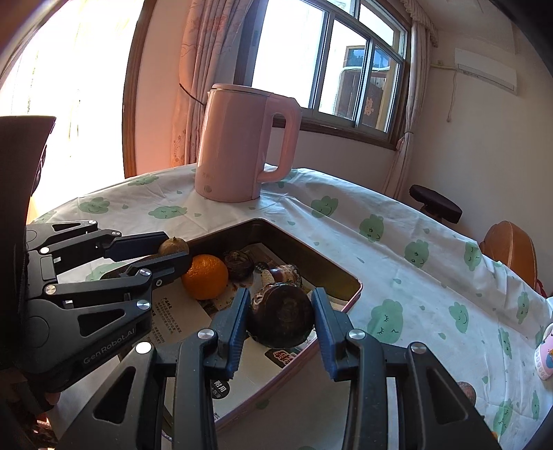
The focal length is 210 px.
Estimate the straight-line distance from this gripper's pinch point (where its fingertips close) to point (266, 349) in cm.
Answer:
6.6

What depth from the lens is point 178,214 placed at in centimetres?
31.9

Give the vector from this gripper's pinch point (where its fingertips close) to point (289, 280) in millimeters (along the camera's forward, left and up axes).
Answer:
(66, -9, -3)

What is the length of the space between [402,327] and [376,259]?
0.120 meters

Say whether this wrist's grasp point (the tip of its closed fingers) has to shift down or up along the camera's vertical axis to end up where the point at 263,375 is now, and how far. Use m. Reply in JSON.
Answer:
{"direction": "down", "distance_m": 0.070}

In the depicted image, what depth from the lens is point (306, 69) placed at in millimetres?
1072

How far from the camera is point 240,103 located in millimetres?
292

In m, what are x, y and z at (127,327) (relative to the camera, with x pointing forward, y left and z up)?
(0.072, 0.068, -0.040)

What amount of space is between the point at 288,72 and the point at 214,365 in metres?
1.453

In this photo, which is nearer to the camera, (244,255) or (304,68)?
(244,255)

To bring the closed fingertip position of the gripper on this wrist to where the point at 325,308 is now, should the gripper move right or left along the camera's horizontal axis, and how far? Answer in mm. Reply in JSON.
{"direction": "right", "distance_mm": 21}

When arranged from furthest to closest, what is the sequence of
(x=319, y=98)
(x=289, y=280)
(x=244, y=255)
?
(x=319, y=98) → (x=244, y=255) → (x=289, y=280)

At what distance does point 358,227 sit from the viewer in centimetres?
35.3

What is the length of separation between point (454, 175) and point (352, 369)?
8.267 ft

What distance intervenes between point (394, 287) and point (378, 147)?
1.906 m

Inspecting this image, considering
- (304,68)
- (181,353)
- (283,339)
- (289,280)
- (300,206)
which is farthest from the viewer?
(304,68)

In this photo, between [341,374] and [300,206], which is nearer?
[341,374]

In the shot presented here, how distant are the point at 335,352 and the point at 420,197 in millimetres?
2035

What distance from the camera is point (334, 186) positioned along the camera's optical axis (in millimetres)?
391

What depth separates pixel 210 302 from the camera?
0.631ft

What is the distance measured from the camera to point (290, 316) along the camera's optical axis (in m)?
0.102

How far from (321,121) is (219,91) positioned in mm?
1237

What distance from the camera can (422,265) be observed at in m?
0.295

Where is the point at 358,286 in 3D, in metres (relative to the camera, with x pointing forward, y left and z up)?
(0.186, -0.075, -0.045)

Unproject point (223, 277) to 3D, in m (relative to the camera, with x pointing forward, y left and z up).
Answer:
(0.190, 0.051, -0.036)

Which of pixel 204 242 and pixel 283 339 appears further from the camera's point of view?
pixel 204 242

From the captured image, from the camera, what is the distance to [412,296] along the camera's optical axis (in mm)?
237
